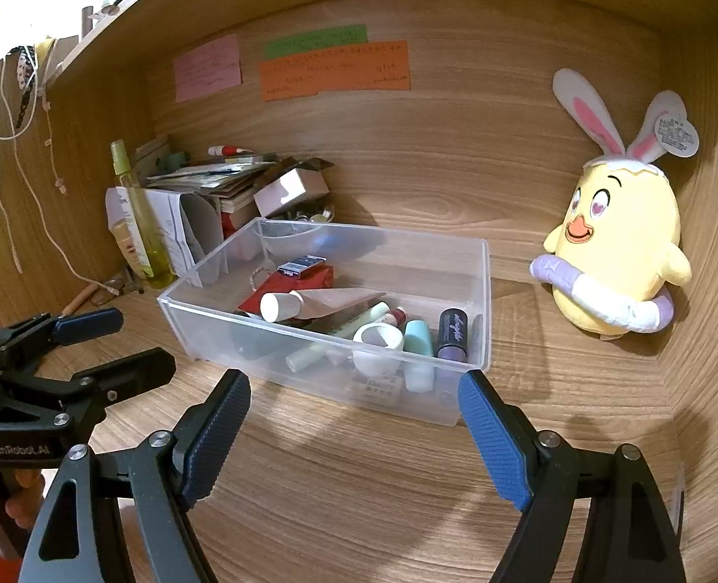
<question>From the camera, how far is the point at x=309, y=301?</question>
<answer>9.6 inches</answer>
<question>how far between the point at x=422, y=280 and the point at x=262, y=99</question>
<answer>13.1 inches</answer>
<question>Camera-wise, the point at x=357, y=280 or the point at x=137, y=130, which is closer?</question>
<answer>the point at x=357, y=280</answer>
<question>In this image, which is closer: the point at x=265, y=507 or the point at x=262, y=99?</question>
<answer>the point at x=265, y=507</answer>
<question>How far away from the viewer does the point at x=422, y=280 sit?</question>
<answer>12.8 inches</answer>
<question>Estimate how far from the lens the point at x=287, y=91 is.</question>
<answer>13.9 inches</answer>
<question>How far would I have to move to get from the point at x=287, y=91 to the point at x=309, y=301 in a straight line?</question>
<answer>12.0 inches</answer>
